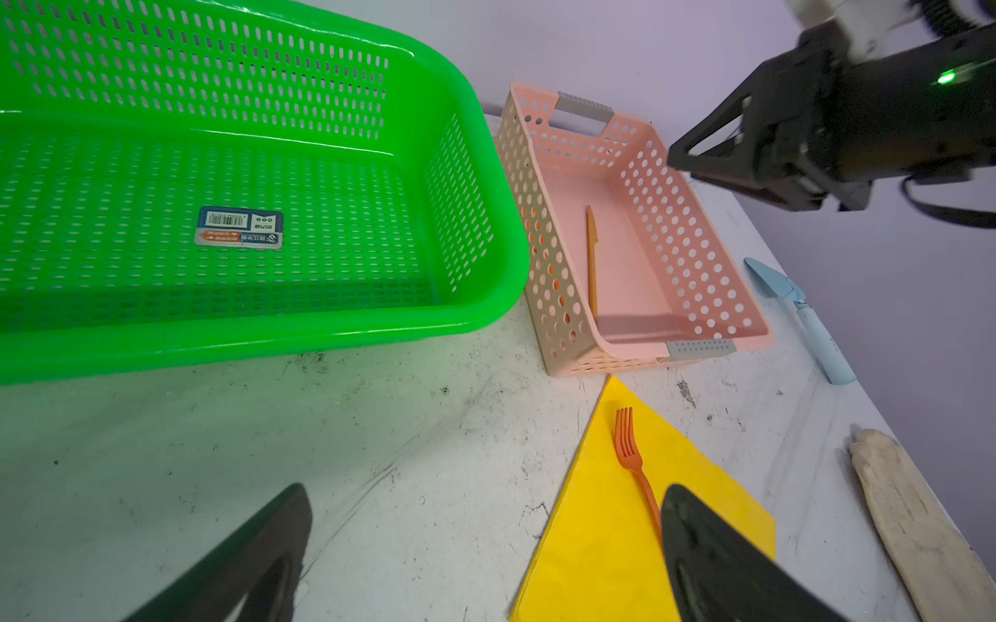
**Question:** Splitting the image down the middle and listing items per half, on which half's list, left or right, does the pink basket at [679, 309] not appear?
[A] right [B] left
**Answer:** B

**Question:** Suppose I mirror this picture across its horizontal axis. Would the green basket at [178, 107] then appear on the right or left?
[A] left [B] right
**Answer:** A

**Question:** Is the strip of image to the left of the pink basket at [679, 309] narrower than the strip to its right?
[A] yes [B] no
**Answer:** B

